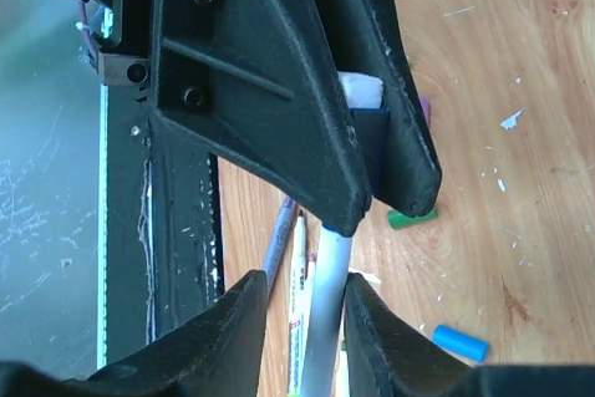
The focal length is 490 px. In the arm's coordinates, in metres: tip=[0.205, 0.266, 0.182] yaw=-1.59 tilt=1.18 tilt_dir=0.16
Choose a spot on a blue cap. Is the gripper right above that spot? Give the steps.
Blue cap: at (451, 340)
Spot straight below the gripper: (426, 321)
Gap right in the image: about 0.016 m
Gap up in the image: about -0.012 m
Image right, in the arm's axes = (cos(yaw), sin(yaw)) = (cos(-1.59), sin(-1.59)) = (-0.019, -1.000)
Image up, in the arm's axes = (-sin(yaw), cos(yaw)) = (1.000, -0.019)
Move = gap right * image right + gap up * image up = 0.016 * (-0.019, -1.000) + (-0.012) * (1.000, -0.019) = (-0.012, -0.016) m
Goal = tip + move = (0.205, 0.266) + (-0.012, -0.016) = (0.193, 0.250) m
Length of the move = sqrt((-0.012)^2 + (-0.016)^2) = 0.02000 m
Lined up (within 0.02 m)? 0.02000 >= 0.02, so no
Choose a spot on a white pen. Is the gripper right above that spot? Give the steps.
White pen: at (299, 234)
Spot straight below the gripper: (426, 321)
Gap right in the image: about -0.086 m
Gap up in the image: about 0.063 m
Image right, in the arm's axes = (cos(yaw), sin(yaw)) = (cos(-1.59), sin(-1.59)) = (-0.019, -1.000)
Image up, in the arm's axes = (-sin(yaw), cos(yaw)) = (1.000, -0.019)
Move = gap right * image right + gap up * image up = -0.086 * (-0.019, -1.000) + 0.063 * (1.000, -0.019) = (0.065, 0.085) m
Goal = tip + move = (0.205, 0.266) + (0.065, 0.085) = (0.270, 0.351) m
Length of the move = sqrt(0.065^2 + 0.085^2) = 0.107 m
Lined up (within 0.02 m)? 0.107 >= 0.02, so no
